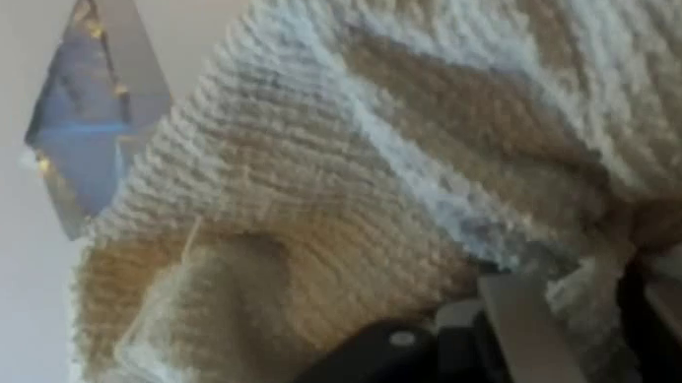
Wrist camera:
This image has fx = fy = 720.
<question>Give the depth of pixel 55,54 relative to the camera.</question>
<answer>18.9 centimeters</answer>
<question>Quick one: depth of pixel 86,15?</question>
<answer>18.1 centimeters</answer>
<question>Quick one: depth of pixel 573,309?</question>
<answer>12.1 centimeters</answer>
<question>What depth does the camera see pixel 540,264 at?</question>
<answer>12.8 centimeters</answer>
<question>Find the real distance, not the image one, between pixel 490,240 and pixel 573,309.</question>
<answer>1.9 centimeters</answer>
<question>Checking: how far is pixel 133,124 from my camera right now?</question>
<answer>19.2 centimeters</answer>
